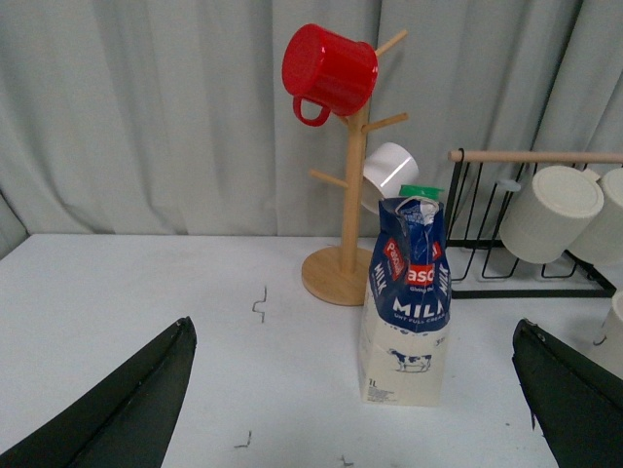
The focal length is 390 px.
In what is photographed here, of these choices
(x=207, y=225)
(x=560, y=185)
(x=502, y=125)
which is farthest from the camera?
(x=207, y=225)

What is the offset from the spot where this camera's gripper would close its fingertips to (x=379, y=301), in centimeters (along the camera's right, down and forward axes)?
(4.8, 3.0, 22.3)

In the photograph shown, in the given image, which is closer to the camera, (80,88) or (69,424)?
(69,424)

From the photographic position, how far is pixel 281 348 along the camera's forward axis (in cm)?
43.3

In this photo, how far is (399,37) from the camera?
416 mm

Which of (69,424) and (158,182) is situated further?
(158,182)

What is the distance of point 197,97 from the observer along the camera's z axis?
0.481 meters

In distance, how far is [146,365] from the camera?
0.079 meters

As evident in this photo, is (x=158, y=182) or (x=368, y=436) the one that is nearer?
(x=368, y=436)

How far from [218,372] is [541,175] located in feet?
1.368

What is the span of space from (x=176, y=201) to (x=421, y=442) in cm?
45.4

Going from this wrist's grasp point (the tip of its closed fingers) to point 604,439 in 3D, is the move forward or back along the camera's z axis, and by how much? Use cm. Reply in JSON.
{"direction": "back", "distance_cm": 2.9}

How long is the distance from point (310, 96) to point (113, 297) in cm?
36.0

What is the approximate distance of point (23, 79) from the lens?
18.77 inches

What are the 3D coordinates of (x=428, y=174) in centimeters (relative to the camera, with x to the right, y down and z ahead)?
(16.8, -9.4, 55.6)

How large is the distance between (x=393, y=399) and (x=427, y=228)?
18.4 centimetres

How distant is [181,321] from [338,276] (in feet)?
1.426

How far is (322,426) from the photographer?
0.354 metres

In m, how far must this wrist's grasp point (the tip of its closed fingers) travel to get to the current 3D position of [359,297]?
0.395

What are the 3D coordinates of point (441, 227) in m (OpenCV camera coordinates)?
(0.095, -0.009, 0.284)

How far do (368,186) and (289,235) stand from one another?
193mm

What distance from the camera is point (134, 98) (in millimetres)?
492

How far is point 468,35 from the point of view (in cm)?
45.8

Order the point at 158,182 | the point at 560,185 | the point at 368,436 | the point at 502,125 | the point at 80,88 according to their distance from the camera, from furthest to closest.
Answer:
the point at 158,182
the point at 502,125
the point at 80,88
the point at 560,185
the point at 368,436

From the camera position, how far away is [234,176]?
557mm

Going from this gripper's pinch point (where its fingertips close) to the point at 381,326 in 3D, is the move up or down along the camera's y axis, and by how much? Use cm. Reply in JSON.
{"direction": "down", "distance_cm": 4.9}

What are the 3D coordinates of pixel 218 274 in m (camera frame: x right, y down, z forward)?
(-0.131, 0.049, 0.547)
